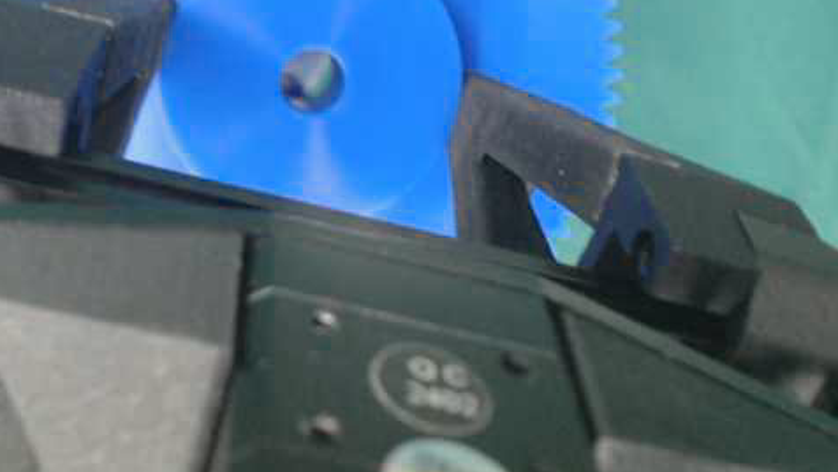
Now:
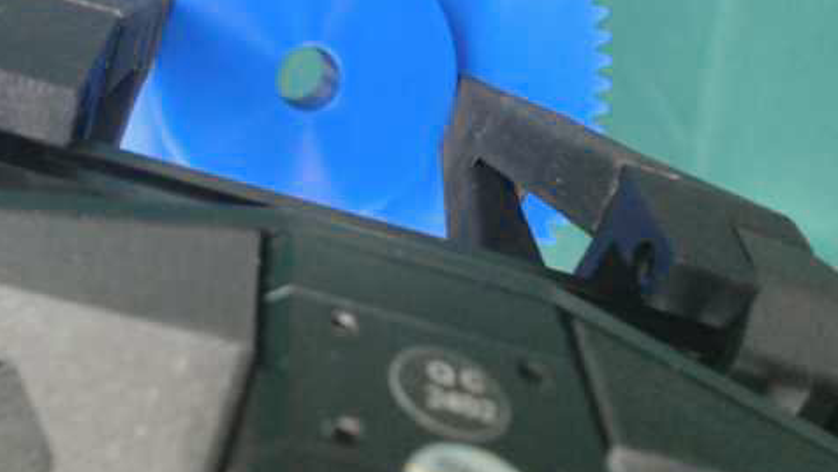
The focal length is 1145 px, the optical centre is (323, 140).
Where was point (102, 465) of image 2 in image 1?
moved
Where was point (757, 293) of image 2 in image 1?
moved
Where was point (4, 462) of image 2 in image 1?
moved
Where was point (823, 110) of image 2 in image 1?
out of view
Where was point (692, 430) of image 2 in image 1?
on the gripper
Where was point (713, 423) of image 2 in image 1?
on the gripper
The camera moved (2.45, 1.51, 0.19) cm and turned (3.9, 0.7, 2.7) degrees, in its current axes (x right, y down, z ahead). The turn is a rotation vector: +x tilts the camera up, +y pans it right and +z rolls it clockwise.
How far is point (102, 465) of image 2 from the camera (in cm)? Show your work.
Same point in image 1: it moved, so can't triangulate
Depth by eye ≈ 8.9 cm
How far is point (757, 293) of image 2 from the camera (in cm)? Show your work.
Same point in image 1: it moved, so can't triangulate
Depth by eye ≈ 12.3 cm
